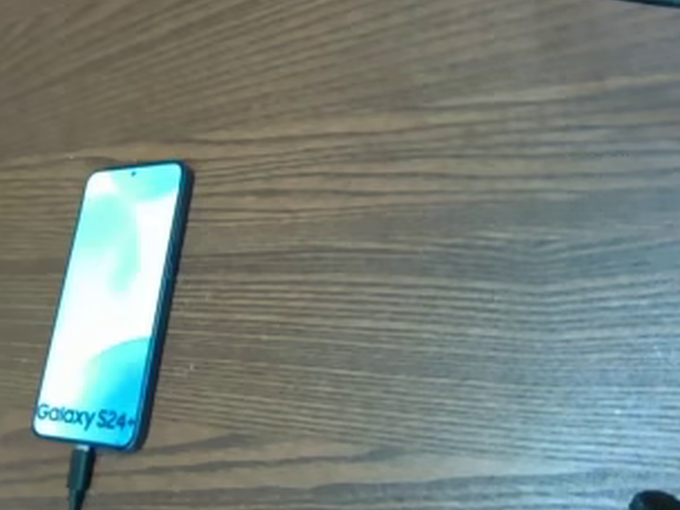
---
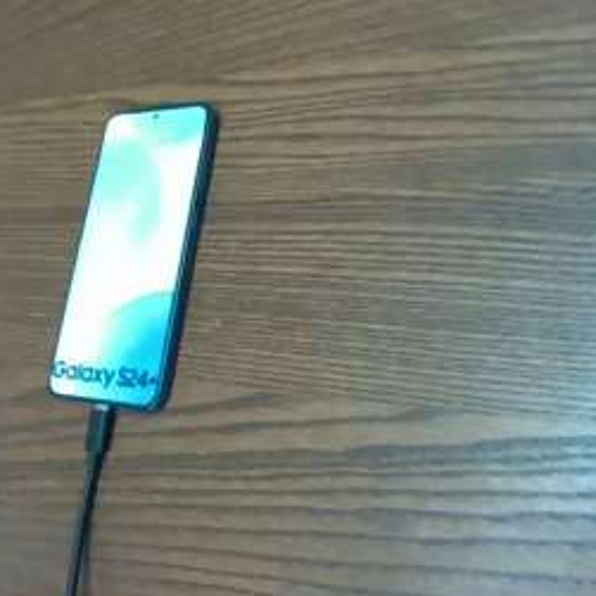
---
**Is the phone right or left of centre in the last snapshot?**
left

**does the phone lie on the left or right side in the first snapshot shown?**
left

